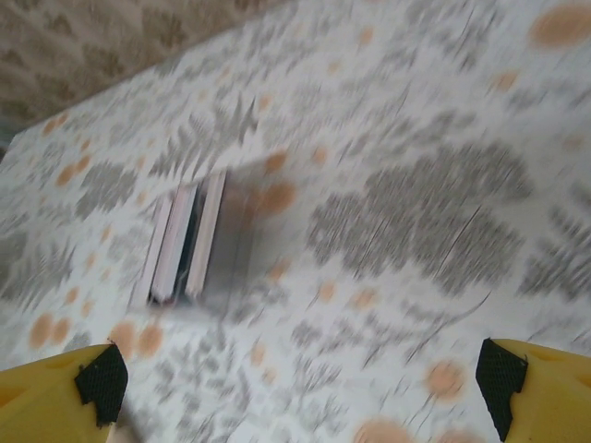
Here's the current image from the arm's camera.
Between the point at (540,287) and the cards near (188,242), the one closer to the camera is the point at (540,287).
